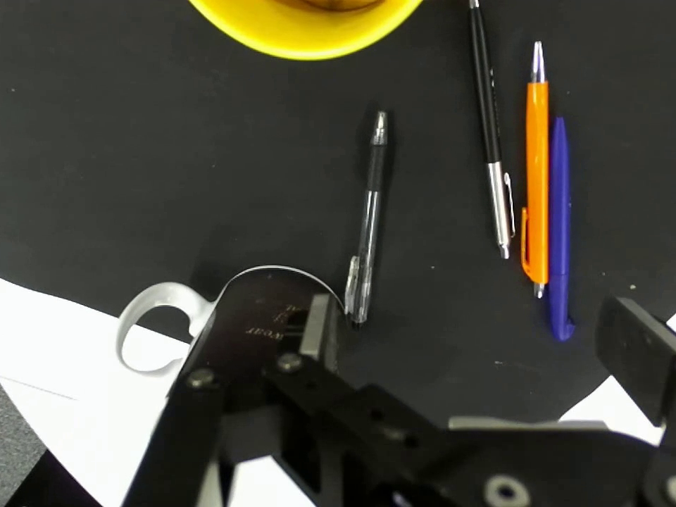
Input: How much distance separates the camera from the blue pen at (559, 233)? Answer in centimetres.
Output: 24.9
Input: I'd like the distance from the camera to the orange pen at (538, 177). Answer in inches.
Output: 9.3
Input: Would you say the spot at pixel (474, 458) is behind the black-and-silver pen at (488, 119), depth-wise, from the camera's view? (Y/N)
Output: N.
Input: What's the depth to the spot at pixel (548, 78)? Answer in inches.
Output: 8.6
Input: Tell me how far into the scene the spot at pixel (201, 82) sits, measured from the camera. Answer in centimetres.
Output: 24.5
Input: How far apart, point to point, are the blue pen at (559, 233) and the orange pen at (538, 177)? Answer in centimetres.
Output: 3.5
